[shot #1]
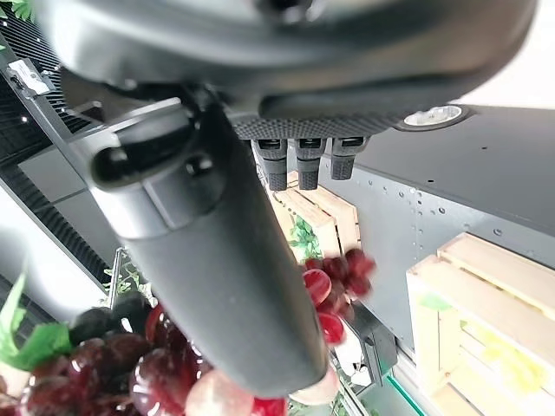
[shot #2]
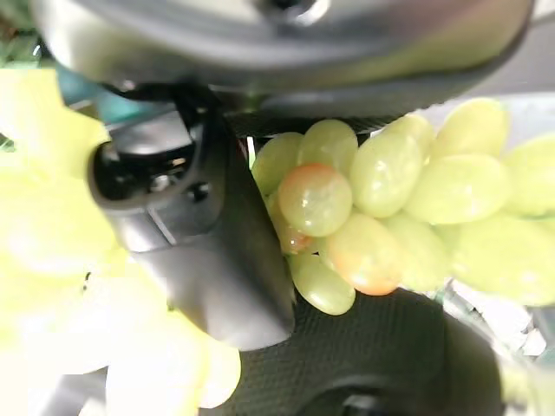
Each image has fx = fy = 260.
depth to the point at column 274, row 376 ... 0.101 m.
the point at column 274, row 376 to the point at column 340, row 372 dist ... 0.025 m.
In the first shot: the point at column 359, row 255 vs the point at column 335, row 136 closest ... The point at column 335, row 136.
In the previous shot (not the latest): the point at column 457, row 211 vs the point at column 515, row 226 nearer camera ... The point at column 515, row 226.
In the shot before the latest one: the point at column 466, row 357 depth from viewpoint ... 0.605 m.
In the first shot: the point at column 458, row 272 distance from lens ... 0.390 m.
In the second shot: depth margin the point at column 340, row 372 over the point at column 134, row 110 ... 0.044 m.
